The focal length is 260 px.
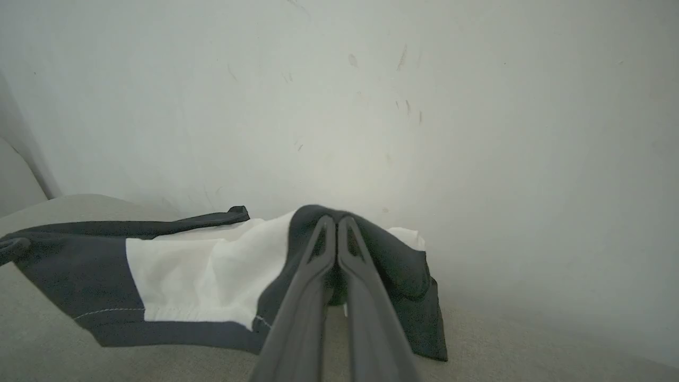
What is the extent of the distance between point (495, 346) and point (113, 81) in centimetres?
71.7

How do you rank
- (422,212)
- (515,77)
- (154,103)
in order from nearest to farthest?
1. (515,77)
2. (422,212)
3. (154,103)

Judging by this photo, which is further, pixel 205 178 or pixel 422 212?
pixel 205 178

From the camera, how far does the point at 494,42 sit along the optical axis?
24.7 centimetres

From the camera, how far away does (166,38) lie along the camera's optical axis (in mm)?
380

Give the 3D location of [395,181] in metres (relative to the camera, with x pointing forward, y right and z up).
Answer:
(0.358, 0.079, 0.012)

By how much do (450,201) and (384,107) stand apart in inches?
5.88

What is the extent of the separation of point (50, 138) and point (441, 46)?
40.15 inches

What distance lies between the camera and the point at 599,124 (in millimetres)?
248

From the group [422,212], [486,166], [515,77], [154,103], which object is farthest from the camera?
[154,103]

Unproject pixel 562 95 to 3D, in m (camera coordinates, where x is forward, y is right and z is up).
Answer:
(0.249, 0.220, 0.092)

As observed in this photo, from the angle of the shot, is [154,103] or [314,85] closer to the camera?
[314,85]

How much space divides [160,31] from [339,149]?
320 millimetres

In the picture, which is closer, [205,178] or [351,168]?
[351,168]

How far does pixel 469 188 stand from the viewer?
0.33 m

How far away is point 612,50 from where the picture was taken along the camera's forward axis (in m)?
0.22

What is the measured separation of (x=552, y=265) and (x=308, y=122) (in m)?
0.38

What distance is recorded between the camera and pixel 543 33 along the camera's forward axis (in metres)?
0.23

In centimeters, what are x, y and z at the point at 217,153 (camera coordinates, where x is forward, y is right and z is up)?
(45.7, -21.2, 6.4)

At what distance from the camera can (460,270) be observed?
387 millimetres

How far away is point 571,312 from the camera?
1.157ft

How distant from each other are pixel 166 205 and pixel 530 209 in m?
0.70

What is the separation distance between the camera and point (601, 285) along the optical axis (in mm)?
321
